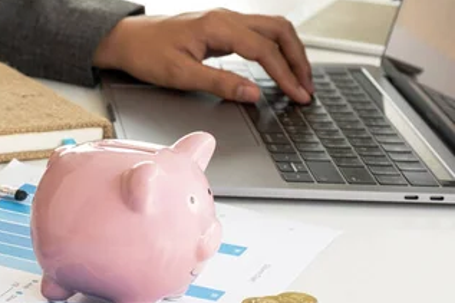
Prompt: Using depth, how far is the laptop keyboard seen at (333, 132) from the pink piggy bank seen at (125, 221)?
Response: 14.8 in.

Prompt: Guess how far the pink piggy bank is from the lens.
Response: 35.5 in.

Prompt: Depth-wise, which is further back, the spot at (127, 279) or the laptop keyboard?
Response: The laptop keyboard.

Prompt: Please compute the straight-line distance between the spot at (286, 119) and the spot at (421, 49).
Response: 5.5 in.

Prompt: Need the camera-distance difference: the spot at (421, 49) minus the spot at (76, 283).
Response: 16.2 in.

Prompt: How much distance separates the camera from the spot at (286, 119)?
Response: 50.0 in.

